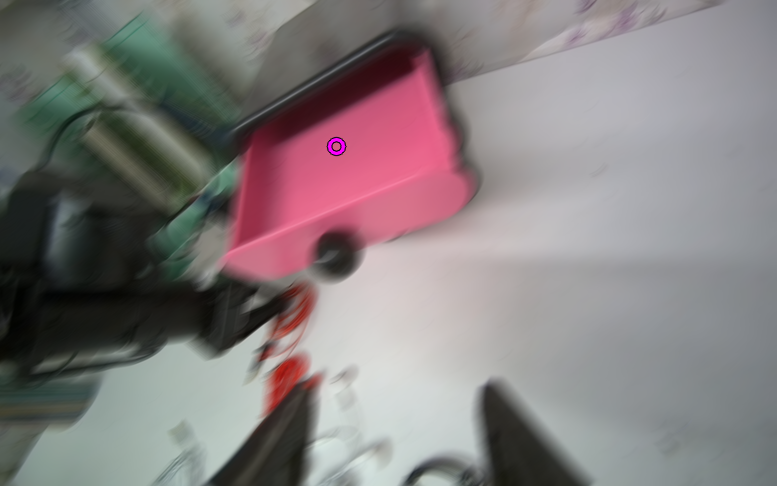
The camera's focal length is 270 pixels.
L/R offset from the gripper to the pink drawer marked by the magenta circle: left: 5.0 cm
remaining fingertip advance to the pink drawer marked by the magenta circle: 18.8 cm
